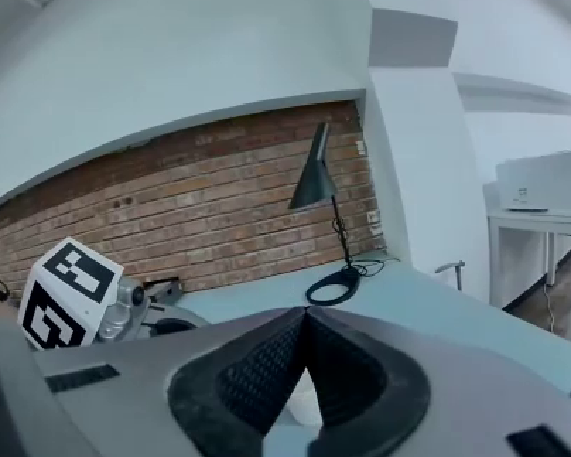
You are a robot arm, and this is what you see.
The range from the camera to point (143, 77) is 0.658 metres.
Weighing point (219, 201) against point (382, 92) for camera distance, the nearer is point (382, 92).
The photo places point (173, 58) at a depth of 0.654 metres.
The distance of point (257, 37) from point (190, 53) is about 0.281 metres.
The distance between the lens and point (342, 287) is 0.641 metres.
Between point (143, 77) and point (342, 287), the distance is 1.088 metres.
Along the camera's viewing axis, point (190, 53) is 0.655 metres out.
